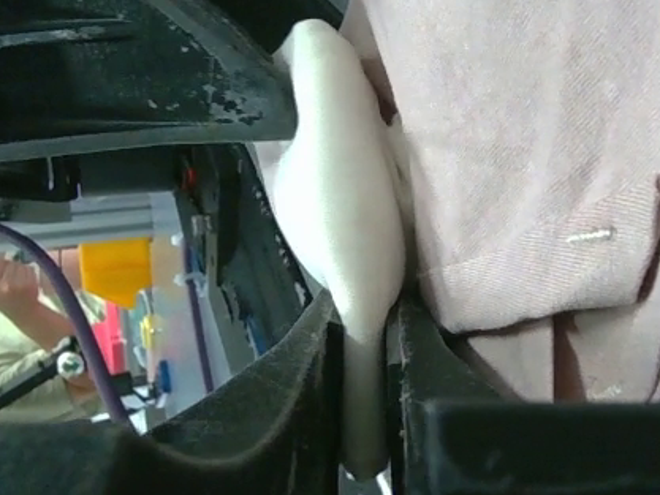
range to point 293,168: 136mm
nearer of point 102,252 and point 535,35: Point 535,35
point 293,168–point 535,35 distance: 58mm
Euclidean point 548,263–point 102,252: 772mm
